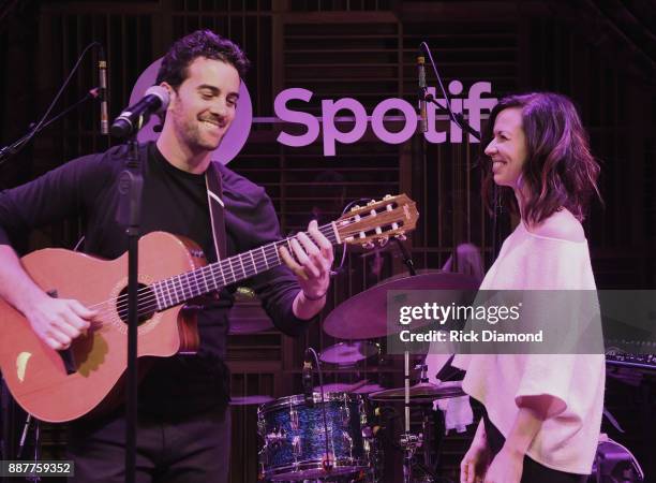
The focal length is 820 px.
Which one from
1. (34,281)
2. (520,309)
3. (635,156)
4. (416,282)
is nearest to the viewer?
(520,309)

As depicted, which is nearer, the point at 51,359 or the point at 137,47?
the point at 51,359

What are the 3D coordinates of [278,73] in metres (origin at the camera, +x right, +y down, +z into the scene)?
(-0.39, -1.31, 6.45)

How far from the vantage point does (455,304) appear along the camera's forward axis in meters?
4.59

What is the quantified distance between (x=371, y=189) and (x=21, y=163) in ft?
8.62

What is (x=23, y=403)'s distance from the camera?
9.11 feet

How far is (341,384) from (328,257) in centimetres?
333

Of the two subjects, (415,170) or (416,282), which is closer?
(416,282)

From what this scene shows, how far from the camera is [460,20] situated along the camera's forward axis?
21.2ft

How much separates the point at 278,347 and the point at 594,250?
102 inches

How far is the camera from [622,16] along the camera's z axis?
5930mm

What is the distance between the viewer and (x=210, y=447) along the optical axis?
266 cm

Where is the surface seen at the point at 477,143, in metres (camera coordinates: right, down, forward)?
(1.17, -0.76, 6.43)

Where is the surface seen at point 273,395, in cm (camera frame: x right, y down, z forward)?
(-42, 119, 638)

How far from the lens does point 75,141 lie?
21.3 feet

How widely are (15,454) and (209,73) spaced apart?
3.35 meters

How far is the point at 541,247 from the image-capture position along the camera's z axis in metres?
2.34

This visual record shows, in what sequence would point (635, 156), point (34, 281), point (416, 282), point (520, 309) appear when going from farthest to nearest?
point (635, 156)
point (416, 282)
point (34, 281)
point (520, 309)

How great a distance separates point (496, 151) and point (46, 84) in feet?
15.6

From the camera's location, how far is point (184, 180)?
2.85 m

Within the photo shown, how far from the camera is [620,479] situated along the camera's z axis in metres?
4.83

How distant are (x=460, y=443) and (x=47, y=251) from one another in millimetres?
4303
